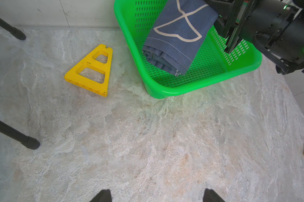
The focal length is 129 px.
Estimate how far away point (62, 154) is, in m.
0.25
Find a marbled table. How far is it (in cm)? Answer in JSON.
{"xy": [158, 139], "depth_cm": 30.9}
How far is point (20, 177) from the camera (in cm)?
22.2
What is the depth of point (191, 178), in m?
0.31
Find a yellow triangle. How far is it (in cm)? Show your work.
Position in the image: (91, 71)
Edges: (84, 88), (102, 44)
Span in pixels = sqrt((102 - 84)**2 + (88 - 44)**2) = 48 px
Actual span ~ 11.7 cm
Distance from the camera = focal length * actual span / span in pixels = 129 * 11.7 / 48 = 31.4 cm
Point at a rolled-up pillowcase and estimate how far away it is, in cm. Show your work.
Position in the image: (178, 34)
Edges: (155, 20), (201, 45)
Span in pixels = sqrt((201 - 155)**2 + (45 - 20)**2) = 52 px
Actual span ~ 9.8 cm
Distance from the camera = focal length * actual span / span in pixels = 129 * 9.8 / 52 = 24.3 cm
